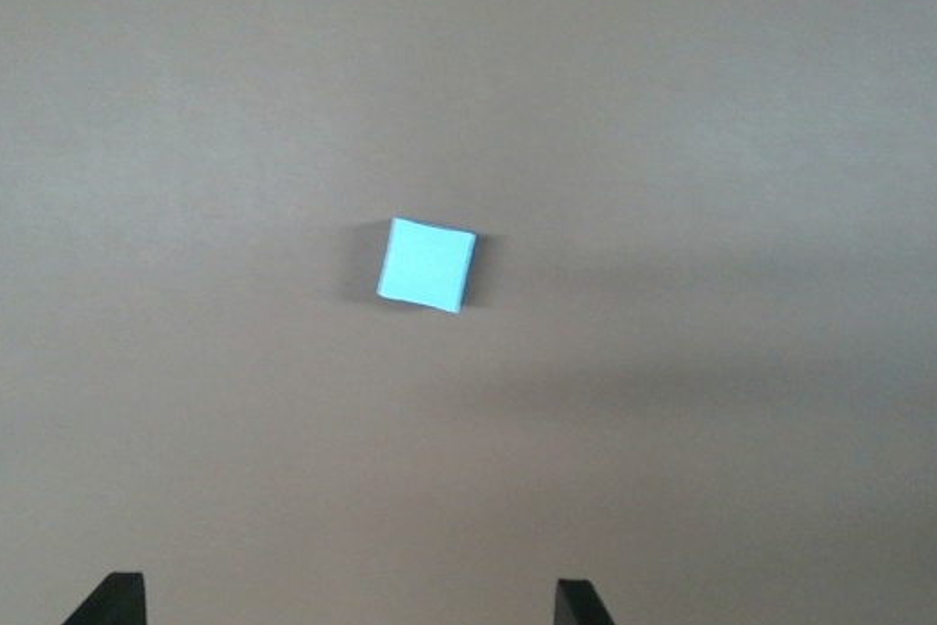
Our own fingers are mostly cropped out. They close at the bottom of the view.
**Question:** Up or down relative to the camera picture to get the arm pointing at the small sky-blue matte cube?
**Answer:** up

**Question:** The small sky-blue matte cube left of the gripper?
**Answer:** nope

**Question:** From the tips of the fingers, how far forward along the approach axis is the small sky-blue matte cube in m? Roughly is fine. Leave out the unit.
**Answer:** 0.36

